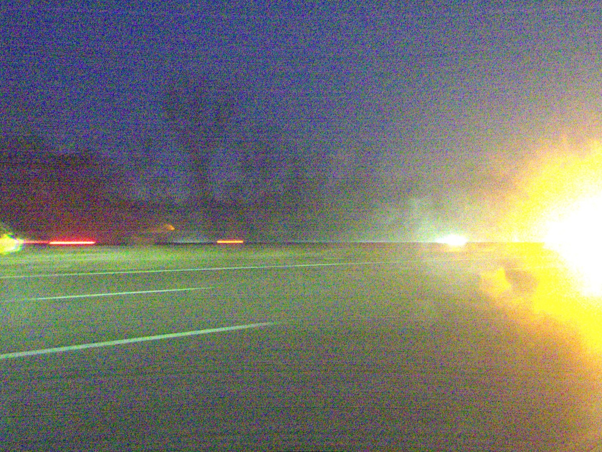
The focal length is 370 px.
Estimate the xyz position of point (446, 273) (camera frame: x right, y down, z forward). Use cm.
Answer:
(474, 149, 1196)

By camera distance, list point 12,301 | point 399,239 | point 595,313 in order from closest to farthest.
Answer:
1. point 595,313
2. point 12,301
3. point 399,239

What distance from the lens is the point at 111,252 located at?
12.4 m

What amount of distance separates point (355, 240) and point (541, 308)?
14114 millimetres

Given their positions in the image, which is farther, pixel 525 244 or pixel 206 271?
pixel 525 244

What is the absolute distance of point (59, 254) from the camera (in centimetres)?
1180

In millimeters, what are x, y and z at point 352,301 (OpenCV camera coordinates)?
(1041, 1475, 7464)

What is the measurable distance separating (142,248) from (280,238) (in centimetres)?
730

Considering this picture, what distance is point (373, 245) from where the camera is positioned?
18.0 metres

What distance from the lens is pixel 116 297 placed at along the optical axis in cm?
740

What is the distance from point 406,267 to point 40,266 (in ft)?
38.9

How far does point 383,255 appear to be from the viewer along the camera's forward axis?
18.0 m

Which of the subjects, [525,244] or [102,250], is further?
[525,244]

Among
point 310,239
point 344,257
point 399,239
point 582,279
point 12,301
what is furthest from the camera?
point 399,239

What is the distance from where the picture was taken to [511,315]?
652 centimetres

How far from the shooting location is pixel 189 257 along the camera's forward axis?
13.6 m

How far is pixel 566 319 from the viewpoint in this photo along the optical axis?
6.14m

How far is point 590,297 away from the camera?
8.12 m

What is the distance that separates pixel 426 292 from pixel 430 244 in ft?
39.6

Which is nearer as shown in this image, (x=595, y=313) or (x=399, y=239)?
(x=595, y=313)

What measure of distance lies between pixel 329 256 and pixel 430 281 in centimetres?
676

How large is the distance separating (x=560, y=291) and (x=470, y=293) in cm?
247

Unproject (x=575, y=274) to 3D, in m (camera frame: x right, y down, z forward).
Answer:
(9.27, 1.57, 12.25)
